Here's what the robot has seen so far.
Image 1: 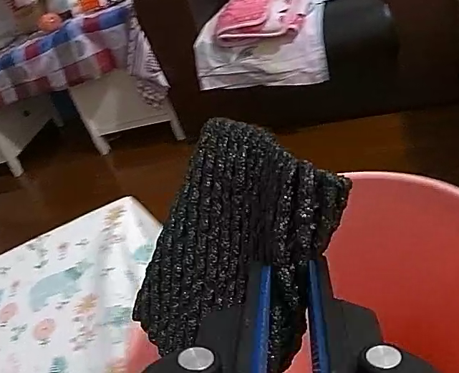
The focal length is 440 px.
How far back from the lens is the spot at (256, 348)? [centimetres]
8.4 cm

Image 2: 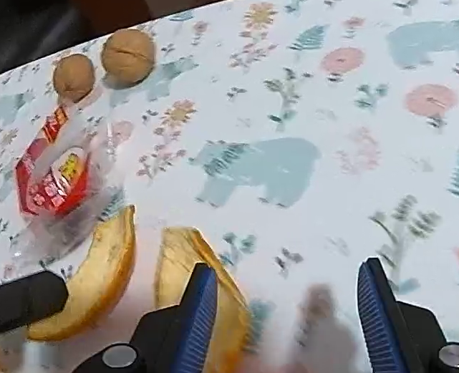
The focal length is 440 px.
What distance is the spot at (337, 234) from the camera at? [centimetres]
16.9 cm

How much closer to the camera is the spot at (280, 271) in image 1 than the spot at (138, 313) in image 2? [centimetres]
6.7 cm

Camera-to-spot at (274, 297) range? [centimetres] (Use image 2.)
16.4 cm

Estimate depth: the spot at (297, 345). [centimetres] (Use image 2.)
14.9 cm

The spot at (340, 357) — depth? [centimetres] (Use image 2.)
14.0 cm

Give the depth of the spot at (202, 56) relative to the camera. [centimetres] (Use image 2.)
27.7 cm

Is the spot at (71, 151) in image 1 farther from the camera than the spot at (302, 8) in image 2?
yes

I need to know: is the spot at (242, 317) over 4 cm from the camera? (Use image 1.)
yes

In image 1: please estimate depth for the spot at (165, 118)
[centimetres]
155.6 cm

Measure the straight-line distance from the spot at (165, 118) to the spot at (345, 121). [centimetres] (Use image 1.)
63.9 cm

